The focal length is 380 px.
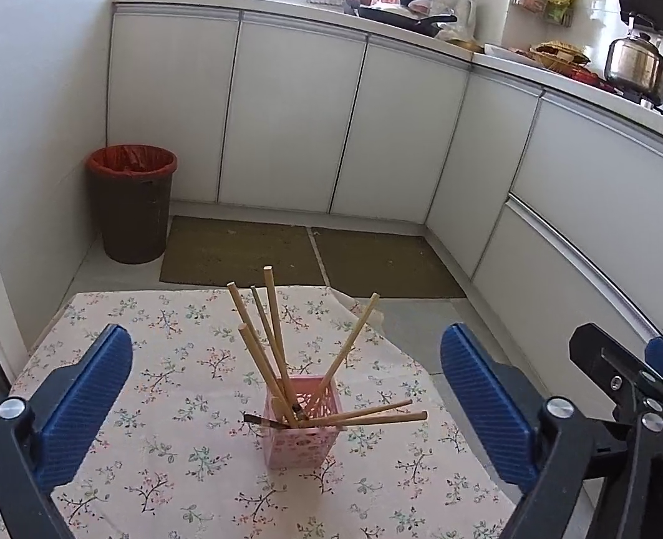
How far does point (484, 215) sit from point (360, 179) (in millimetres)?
461

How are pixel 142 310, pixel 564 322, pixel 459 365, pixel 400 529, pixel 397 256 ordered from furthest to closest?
pixel 397 256
pixel 564 322
pixel 142 310
pixel 400 529
pixel 459 365

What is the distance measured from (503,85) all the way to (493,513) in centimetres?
113.3

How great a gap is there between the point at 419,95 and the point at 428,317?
73.8 centimetres

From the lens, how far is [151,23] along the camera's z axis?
874 millimetres

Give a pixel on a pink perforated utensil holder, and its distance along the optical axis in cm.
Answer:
(302, 436), 37.4 cm

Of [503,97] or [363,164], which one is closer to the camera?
[503,97]

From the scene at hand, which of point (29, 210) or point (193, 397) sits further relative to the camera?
point (29, 210)

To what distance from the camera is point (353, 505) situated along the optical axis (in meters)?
0.396

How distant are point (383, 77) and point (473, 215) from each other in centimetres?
54.6

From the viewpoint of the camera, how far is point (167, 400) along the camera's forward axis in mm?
453

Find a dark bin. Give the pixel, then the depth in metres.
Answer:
[131, 202], 0.921 metres

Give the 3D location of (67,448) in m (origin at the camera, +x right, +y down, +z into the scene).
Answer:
(-0.061, 0.046, 0.069)

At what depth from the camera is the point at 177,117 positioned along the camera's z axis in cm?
107.4

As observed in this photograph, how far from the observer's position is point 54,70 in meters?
0.583

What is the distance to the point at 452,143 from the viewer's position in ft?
4.383

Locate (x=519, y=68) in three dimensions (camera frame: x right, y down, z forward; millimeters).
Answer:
(574, -563, 925)

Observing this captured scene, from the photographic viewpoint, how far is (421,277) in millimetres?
1352

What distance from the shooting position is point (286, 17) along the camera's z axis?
3.165 feet
